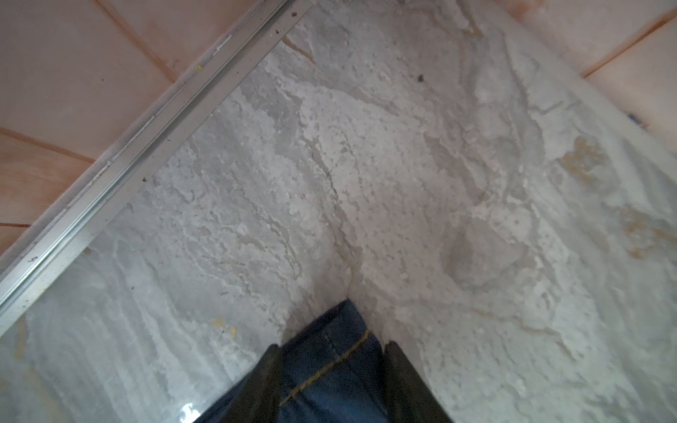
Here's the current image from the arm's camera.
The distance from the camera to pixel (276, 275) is 0.104 meters.
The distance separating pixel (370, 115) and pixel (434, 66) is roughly 0.038 meters.
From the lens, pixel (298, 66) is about 0.112 meters away.
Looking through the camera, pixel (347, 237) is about 0.105 meters away.
